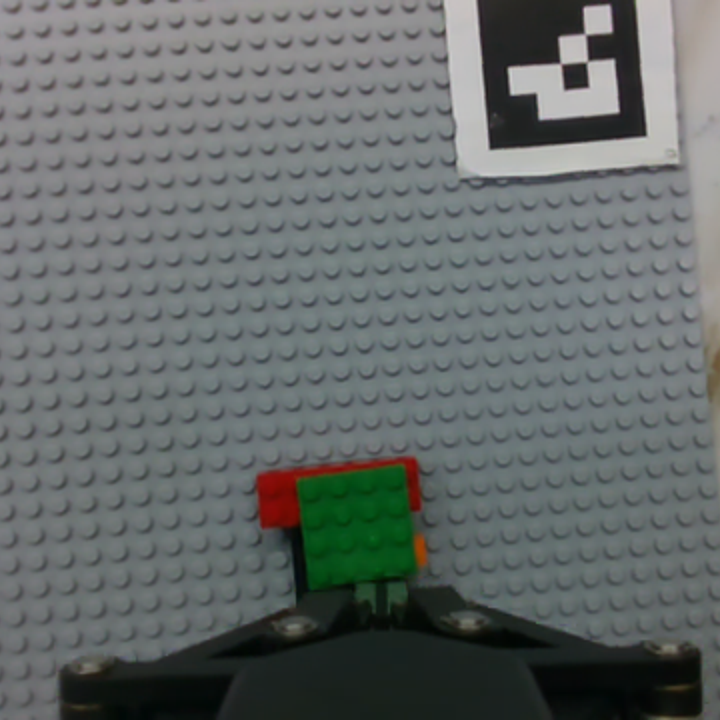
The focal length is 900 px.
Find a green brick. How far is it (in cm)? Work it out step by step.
Position in the image: (355, 503)
Opposite edges: (302, 534), (411, 519)
Apparent size = √((411 - 302)² + (534 - 519)²) = 110 px
Real size ≈ 3.2 cm
Depth = focal length · real size / apparent size = 900 · 3.2 / 110 = 26.2 cm
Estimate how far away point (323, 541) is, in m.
0.259
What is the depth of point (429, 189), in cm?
28.3
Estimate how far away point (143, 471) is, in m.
0.274
